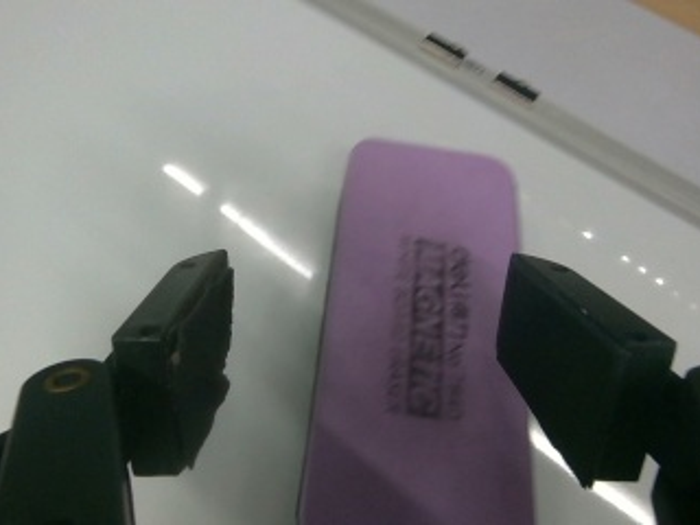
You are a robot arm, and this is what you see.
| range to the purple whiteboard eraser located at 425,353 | 11.7 cm |
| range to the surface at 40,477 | 4.7 cm |
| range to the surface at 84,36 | 18.0 cm |
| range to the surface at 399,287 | 12.4 cm |
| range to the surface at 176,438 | 6.9 cm |
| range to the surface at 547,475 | 13.6 cm |
